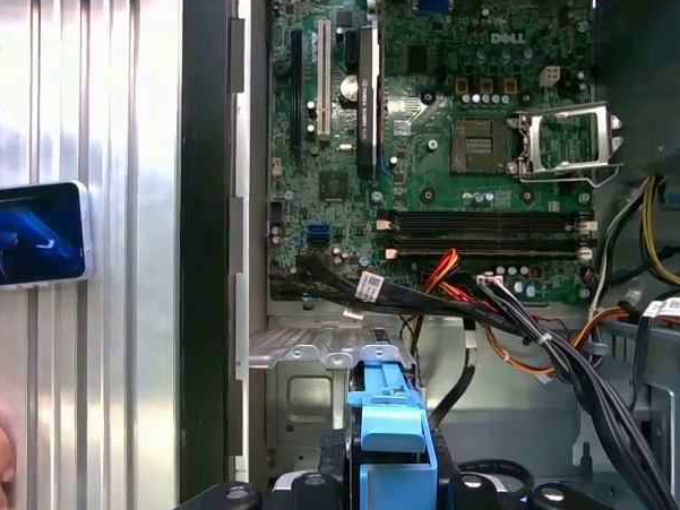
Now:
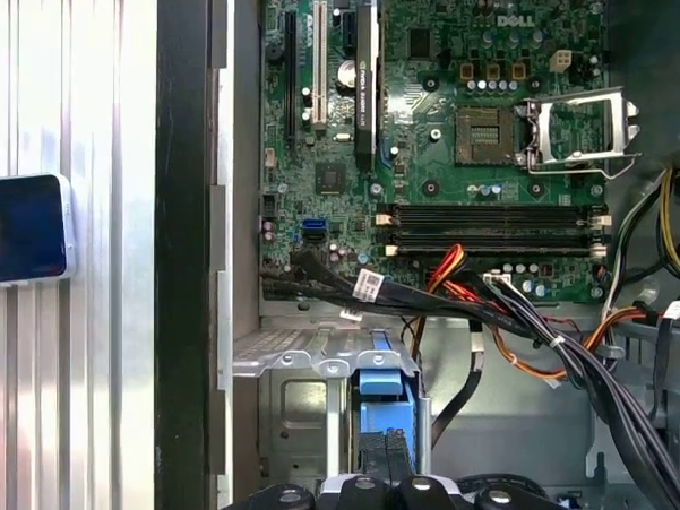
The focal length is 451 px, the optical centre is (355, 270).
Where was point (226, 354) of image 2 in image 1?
[243, 347]
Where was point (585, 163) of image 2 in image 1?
[573, 172]
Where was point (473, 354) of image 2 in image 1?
[467, 350]
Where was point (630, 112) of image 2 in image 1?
[614, 125]
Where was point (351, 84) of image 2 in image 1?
[353, 98]
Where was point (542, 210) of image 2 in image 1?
[532, 216]
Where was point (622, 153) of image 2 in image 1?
[607, 163]
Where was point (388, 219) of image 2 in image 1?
[388, 225]
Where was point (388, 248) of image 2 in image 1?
[388, 251]
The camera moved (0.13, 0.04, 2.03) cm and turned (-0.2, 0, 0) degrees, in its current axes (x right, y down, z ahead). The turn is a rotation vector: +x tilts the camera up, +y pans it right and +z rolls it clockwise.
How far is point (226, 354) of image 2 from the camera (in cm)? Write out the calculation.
In image 1: (243, 347)
Lens distortion: small
Corrected for the turn = (243, 347) rotated by (0.2, 0, 0) degrees = (243, 345)
Parallax in x = 243 - 226 = 17 px
Pixels from centre = 243 - 355 = -112 px
Depth = (focal length * move right - pixels from centre * move ahead) / parallax = (451 * 0.13 - (-112) * 2.03) / 17 = (58.63 - (-227.36)) / 17 = 285.99 / 17 = 16.8 cm
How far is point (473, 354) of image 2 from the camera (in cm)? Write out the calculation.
In image 1: (467, 350)
Lens distortion: small
Corrected for the turn = (467, 350) rotated by (0.2, 0, 0) degrees = (467, 348)
Parallax in x = 467 - 473 = -6 px, too small to triangulate
Estimated depth ≈ 27.1 cm
